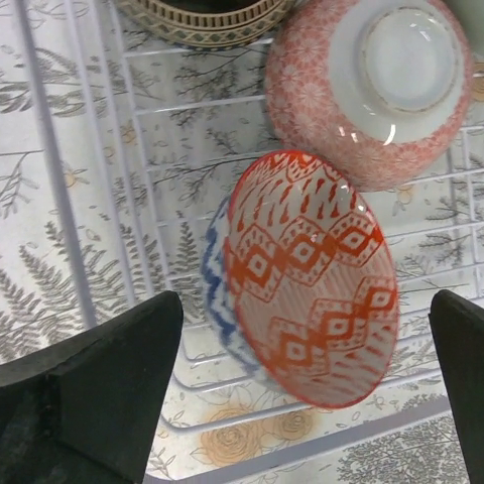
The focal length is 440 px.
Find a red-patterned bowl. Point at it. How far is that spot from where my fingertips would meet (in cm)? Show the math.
Where the fingertips would meet: pixel (305, 300), depth ≈ 14.9 cm
Red-patterned bowl: pixel (311, 272), depth ≈ 17.8 cm
Forward = object depth − fingertip depth = 17.8 − 14.9 = 2.9 cm
Right of the fingertips ≈ 0.2 cm
Down from the fingertips ≈ -0.8 cm
Total distance = √(forward² + right² + down²) = √(2.9² + 0.2² + (-0.8)²) = 3.0 cm
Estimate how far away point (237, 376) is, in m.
0.283
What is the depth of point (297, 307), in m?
0.176
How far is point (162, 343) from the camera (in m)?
0.130
